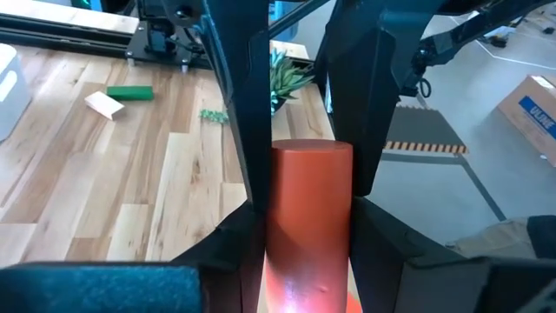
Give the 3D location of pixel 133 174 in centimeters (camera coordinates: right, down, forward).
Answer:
(-22.0, 2.3, 41.9)

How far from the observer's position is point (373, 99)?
0.299 ft

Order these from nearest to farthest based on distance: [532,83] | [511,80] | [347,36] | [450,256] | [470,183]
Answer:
1. [450,256]
2. [347,36]
3. [470,183]
4. [532,83]
5. [511,80]

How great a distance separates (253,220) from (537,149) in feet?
9.467

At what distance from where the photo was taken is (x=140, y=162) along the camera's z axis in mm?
435

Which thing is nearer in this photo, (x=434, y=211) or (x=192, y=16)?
(x=192, y=16)

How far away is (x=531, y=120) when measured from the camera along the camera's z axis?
7.129 ft

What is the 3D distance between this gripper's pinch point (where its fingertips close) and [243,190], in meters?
0.341

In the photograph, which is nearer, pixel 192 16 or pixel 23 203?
pixel 192 16

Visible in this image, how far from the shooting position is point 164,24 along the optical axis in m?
0.559

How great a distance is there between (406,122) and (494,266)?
217.5 centimetres

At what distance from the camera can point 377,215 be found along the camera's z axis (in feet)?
0.282

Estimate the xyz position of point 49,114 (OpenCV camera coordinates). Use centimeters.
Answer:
(-37.9, -7.3, 45.7)

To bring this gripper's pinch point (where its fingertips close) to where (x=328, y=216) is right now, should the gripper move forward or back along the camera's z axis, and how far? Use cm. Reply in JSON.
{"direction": "back", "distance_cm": 2.5}

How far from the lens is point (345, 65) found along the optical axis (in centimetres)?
10.8

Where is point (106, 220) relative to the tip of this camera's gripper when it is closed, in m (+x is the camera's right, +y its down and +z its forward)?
(-0.238, 0.062, 0.257)

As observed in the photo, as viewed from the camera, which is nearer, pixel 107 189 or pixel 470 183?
pixel 107 189

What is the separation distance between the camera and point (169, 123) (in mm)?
502

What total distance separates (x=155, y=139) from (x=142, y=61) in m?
0.219

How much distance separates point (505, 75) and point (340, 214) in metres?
3.918

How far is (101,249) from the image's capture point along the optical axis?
342 millimetres

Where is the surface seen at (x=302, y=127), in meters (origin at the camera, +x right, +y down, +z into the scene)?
(0.046, -0.064, 0.571)

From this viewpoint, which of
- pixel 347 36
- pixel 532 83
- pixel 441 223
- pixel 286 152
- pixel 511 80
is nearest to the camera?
pixel 286 152

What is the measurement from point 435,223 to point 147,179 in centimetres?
160.7

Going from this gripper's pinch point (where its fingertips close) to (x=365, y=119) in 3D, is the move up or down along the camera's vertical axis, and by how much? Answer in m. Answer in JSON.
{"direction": "up", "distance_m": 0.032}

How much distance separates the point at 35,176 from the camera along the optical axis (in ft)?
1.259

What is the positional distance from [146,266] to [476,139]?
2.616 metres
